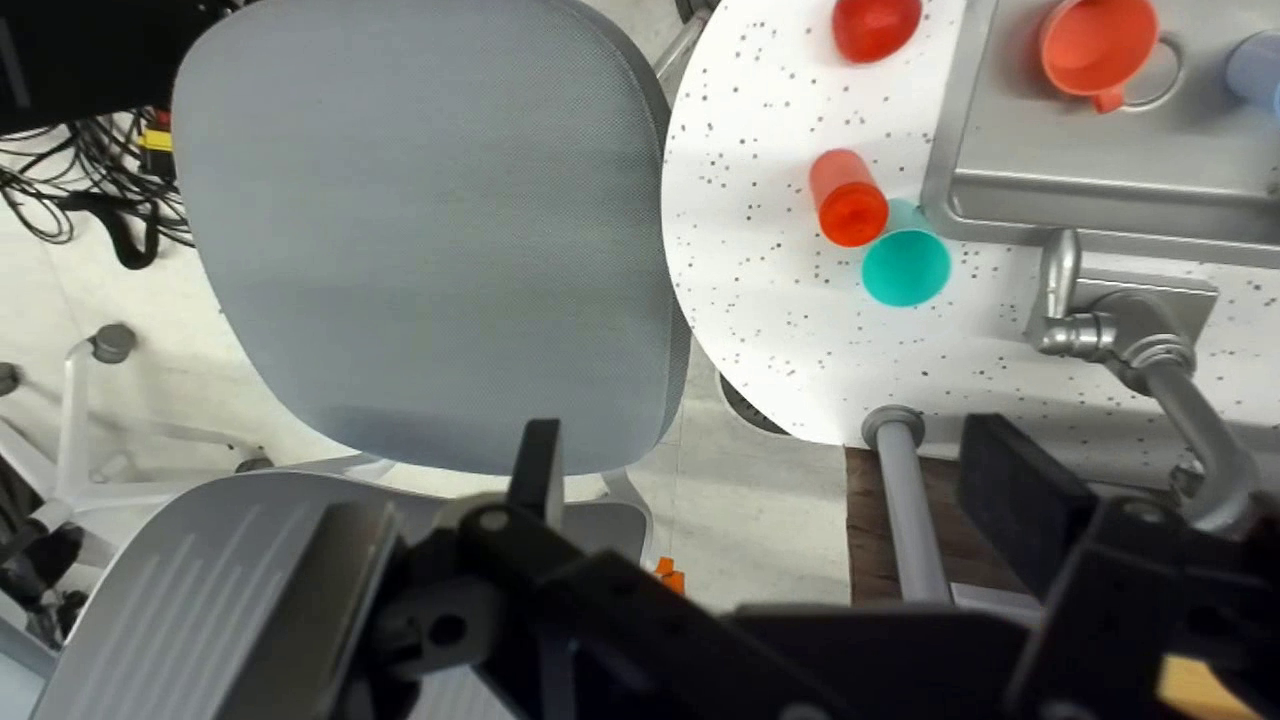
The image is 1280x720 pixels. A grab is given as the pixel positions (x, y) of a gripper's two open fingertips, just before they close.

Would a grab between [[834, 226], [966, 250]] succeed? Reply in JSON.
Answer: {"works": false, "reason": "finger_hits_object"}

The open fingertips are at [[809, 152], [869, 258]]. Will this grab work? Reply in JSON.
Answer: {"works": true}

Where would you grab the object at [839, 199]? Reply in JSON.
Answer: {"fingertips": [[801, 206], [906, 195]]}

